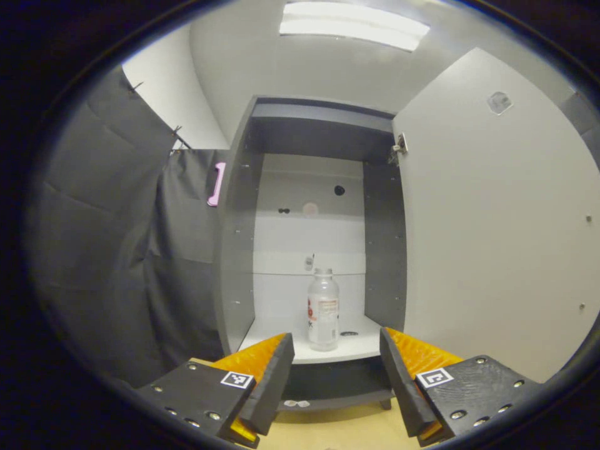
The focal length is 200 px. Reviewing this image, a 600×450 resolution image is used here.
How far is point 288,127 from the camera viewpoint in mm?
476

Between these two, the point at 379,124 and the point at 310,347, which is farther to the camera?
the point at 379,124

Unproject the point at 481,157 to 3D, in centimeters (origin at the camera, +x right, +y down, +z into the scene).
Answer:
(25.7, -11.6, 18.3)

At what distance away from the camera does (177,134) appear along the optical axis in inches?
44.19

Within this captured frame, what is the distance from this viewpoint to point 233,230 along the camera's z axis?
39.0 cm

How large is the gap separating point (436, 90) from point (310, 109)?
0.311 meters

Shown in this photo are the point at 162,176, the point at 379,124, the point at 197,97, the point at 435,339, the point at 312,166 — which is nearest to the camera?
the point at 435,339

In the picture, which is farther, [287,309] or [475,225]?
[287,309]

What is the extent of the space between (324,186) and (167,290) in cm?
94.9

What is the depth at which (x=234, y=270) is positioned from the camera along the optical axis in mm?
395

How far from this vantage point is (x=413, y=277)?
337 millimetres

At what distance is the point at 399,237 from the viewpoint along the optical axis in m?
0.423

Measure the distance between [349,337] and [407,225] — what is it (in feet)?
1.143

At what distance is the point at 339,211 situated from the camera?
66.4 cm

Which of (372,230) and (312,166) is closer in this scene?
(372,230)

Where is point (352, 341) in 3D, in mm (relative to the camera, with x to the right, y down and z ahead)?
(117, 324, 397)

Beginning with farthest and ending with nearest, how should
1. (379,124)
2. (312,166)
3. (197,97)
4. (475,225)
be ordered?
(197,97)
(312,166)
(379,124)
(475,225)

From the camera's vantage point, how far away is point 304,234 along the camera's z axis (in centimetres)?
63.7

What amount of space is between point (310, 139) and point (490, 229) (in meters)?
0.523

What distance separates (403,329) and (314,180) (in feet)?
1.913

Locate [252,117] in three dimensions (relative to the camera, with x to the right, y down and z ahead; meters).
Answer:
(-0.127, -0.297, 0.419)

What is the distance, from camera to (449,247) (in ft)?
0.822

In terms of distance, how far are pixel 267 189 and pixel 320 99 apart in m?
0.365
